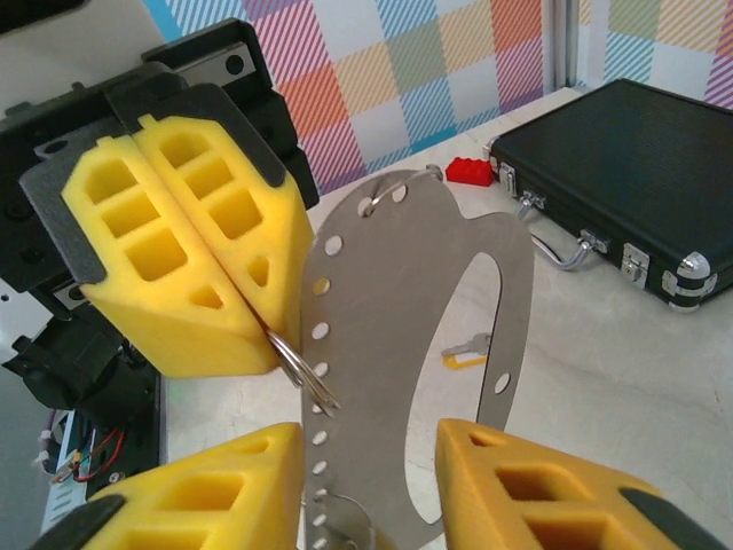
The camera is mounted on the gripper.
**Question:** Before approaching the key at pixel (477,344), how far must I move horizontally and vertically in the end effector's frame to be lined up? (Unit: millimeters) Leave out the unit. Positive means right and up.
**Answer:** (108, -176)

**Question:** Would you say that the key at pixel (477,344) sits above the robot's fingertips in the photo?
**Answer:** Yep.

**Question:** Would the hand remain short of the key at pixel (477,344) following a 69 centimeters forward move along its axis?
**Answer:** Nope.

